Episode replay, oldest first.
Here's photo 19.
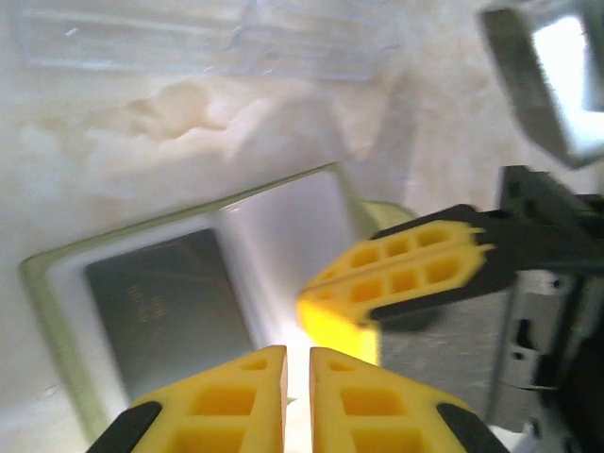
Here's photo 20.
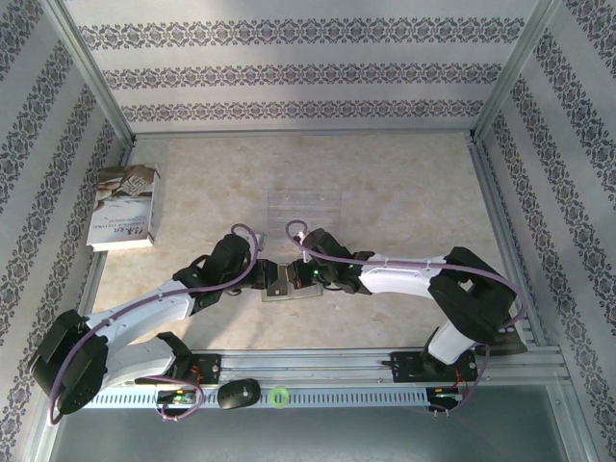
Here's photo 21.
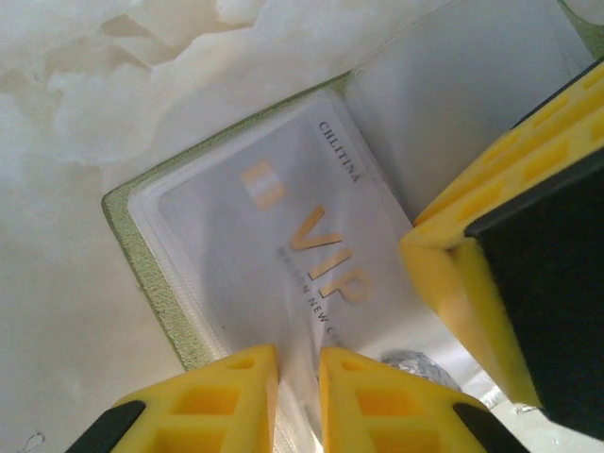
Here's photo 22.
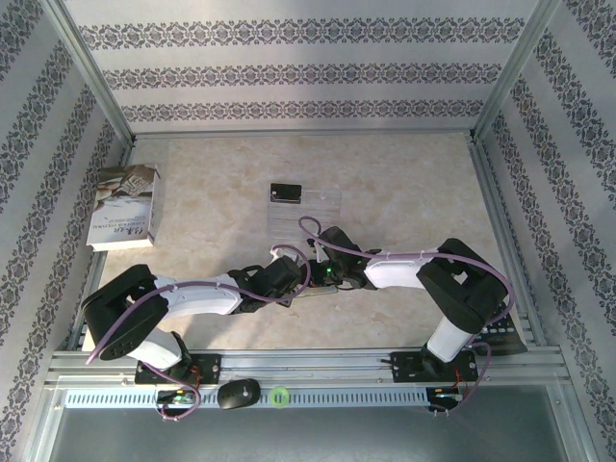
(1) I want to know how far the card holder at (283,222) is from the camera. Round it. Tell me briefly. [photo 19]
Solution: About 20 centimeters from the camera.
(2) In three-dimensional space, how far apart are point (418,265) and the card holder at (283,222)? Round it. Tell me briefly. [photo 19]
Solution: It comes to 10 centimeters.
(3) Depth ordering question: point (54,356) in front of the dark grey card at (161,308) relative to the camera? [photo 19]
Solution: Yep.
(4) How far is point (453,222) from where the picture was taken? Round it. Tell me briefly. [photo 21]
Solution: About 7 centimeters.
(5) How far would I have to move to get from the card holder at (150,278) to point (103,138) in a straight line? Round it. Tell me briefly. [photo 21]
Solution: I get 4 centimeters.
